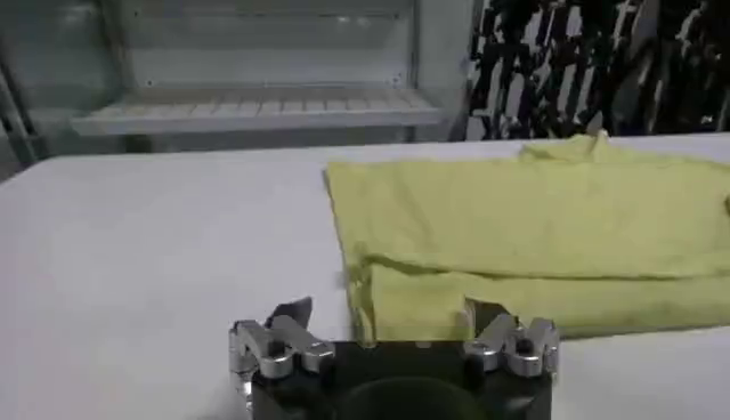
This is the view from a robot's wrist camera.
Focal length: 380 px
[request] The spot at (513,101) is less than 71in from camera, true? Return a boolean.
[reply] True
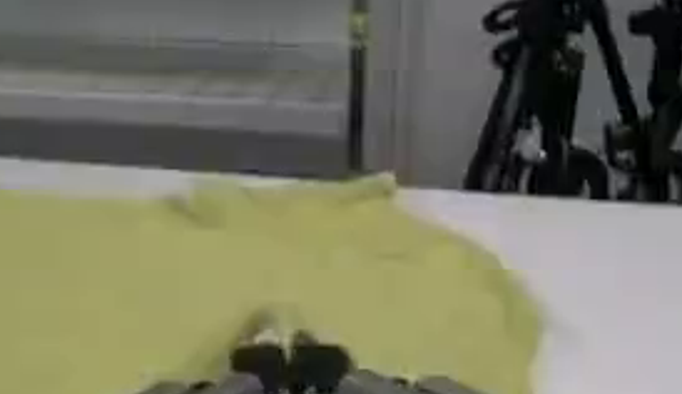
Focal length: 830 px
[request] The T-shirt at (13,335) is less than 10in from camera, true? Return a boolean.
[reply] False
